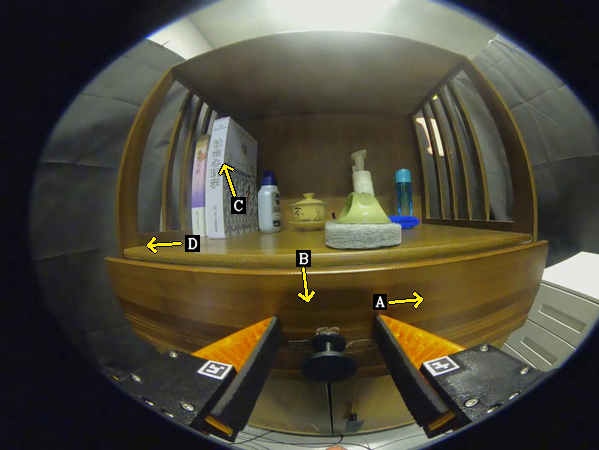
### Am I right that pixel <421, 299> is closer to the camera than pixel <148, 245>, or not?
yes

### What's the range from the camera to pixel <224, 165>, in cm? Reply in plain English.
The camera is separated from pixel <224, 165> by 32.5 centimetres.

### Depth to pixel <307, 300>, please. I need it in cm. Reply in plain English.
The picture puts pixel <307, 300> at a depth of 14.3 centimetres.

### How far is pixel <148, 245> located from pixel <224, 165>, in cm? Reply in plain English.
A straight line from pixel <148, 245> to pixel <224, 165> would be 19.6 centimetres long.

